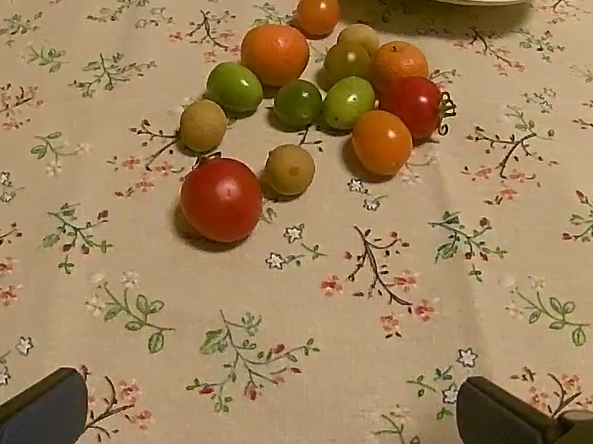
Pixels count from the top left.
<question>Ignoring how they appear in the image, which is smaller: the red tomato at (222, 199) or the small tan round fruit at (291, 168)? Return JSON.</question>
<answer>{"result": "small tan round fruit"}</answer>
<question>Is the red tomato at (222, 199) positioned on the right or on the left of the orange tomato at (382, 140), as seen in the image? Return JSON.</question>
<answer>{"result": "left"}</answer>
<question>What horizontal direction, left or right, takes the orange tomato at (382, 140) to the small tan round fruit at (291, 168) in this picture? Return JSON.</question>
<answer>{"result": "left"}</answer>
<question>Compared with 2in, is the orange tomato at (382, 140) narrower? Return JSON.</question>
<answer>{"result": true}</answer>
